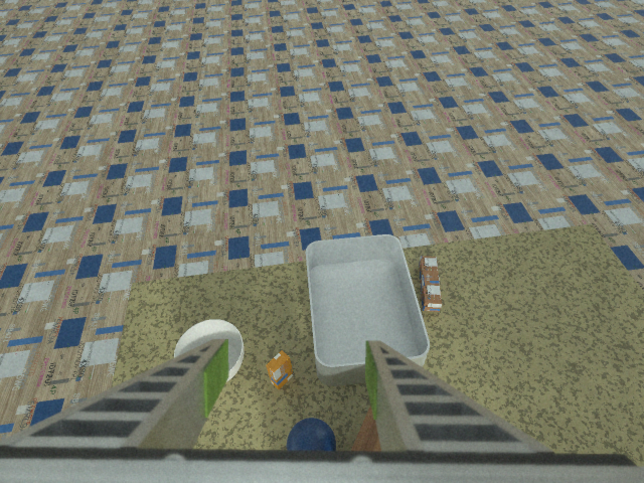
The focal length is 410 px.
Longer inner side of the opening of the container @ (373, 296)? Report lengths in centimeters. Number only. 19.7
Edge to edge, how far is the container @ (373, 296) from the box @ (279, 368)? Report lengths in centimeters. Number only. 3.1
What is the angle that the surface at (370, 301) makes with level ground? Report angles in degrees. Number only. 0
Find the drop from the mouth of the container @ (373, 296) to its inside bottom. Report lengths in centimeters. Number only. 5.7
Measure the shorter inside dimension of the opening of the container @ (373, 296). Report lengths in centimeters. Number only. 13.8
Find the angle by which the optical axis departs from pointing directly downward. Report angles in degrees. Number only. 41
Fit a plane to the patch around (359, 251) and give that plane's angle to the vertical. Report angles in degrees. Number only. 0
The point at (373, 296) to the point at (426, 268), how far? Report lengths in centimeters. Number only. 9.2
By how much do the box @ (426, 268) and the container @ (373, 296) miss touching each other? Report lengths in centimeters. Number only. 2.0
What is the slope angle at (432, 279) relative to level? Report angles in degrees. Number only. 0
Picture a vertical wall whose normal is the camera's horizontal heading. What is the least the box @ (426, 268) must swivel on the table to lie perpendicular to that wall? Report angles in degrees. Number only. 7
